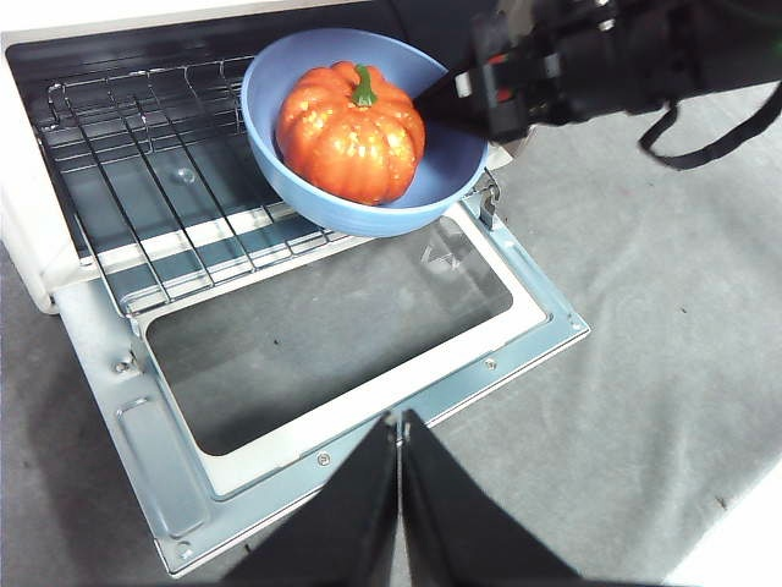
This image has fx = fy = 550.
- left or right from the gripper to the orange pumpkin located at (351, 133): Left
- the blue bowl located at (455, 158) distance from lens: 0.34 m
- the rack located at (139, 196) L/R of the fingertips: Left
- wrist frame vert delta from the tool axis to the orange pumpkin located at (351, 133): Up 0.05 m
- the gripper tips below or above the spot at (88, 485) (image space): Above
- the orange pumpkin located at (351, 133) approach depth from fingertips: 0.20 m
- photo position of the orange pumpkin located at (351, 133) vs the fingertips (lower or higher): Higher
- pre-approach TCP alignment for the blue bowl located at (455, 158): Right 0.03 m; up 0.03 m
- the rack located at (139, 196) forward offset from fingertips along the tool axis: 0.24 m
